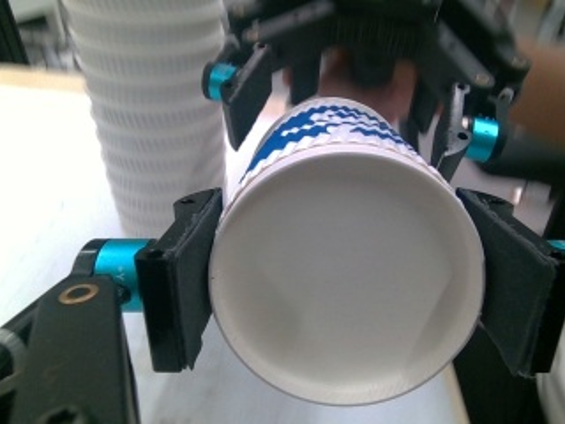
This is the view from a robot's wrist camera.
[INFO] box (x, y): not in view
